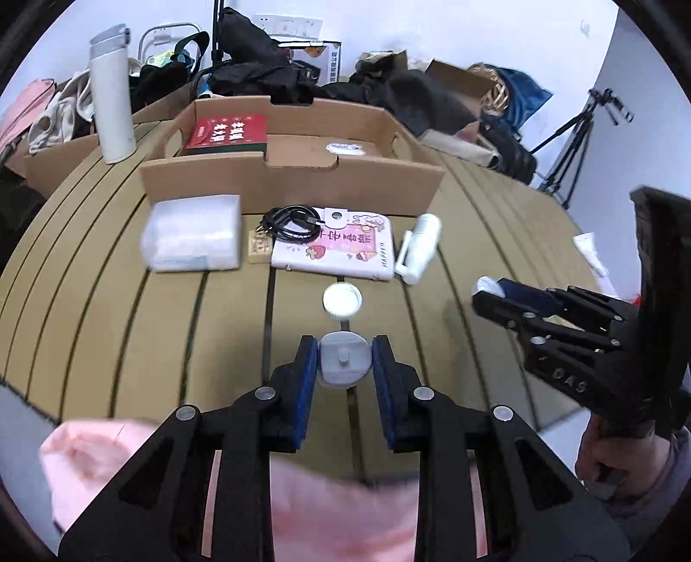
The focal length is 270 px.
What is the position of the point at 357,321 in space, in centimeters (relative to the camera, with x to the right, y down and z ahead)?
(1.1, 3.5, 20.4)

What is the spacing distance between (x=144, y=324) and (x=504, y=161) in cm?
77.0

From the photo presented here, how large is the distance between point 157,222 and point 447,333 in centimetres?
26.2

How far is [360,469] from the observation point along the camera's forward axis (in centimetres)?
13.6

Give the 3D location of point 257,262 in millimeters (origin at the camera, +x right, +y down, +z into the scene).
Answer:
(-73, -12, 218)

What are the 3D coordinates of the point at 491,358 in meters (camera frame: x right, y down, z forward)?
(0.136, 0.076, 0.210)

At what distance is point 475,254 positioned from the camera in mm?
296

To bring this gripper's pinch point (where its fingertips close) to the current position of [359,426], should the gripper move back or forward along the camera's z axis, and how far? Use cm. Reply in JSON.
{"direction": "forward", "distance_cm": 2.4}

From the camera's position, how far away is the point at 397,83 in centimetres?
43.2

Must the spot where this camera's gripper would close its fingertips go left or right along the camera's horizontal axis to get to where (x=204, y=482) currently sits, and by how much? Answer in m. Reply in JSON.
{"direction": "left", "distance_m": 0.038}

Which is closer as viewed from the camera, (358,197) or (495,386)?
(495,386)

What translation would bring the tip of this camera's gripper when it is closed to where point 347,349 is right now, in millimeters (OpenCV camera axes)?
(2, -2, -15)

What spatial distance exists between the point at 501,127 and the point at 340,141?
0.540m

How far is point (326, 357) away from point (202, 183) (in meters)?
0.194

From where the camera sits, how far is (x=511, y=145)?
520 mm

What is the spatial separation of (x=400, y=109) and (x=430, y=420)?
1.821 feet

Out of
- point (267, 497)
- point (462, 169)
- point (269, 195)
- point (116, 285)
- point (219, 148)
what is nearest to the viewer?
point (267, 497)

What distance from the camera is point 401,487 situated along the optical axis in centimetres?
12.4

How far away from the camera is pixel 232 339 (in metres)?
0.174

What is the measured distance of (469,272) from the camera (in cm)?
27.3

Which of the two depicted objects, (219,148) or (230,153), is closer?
(230,153)

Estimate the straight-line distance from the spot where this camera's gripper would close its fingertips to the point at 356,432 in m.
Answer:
0.070

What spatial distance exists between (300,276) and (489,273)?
216mm

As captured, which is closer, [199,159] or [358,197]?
[199,159]

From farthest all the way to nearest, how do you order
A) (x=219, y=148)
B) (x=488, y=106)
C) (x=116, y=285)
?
(x=488, y=106) → (x=219, y=148) → (x=116, y=285)

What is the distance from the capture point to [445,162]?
460mm

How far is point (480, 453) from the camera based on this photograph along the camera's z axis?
6.0 centimetres
